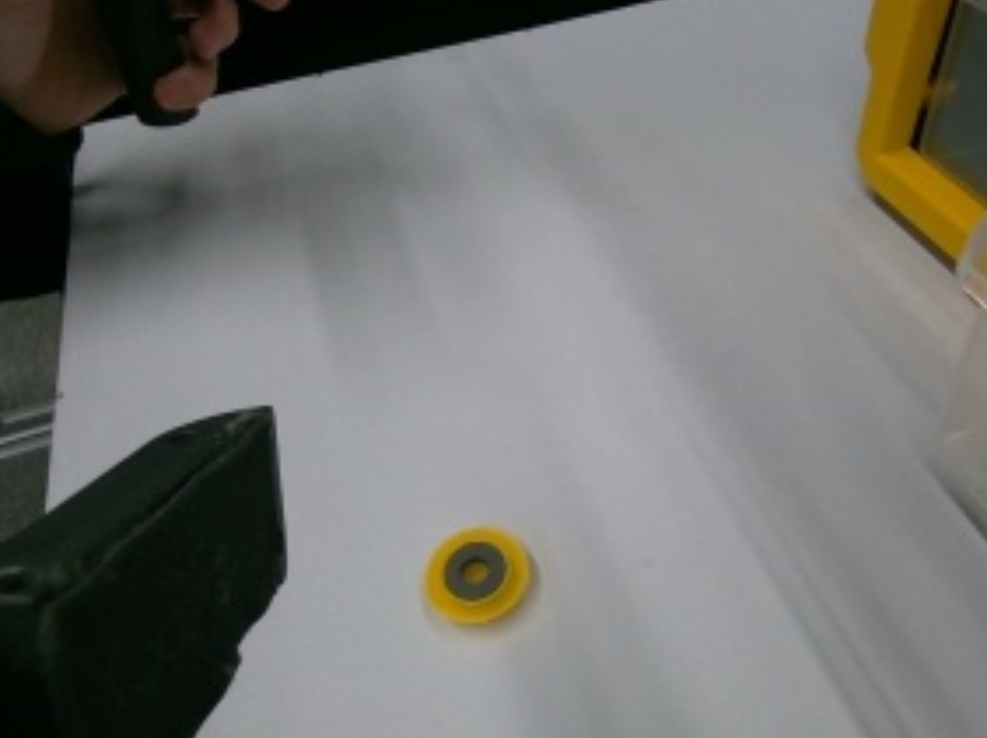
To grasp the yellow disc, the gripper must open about 28 millimetres.
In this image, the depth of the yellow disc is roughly 220 millimetres.
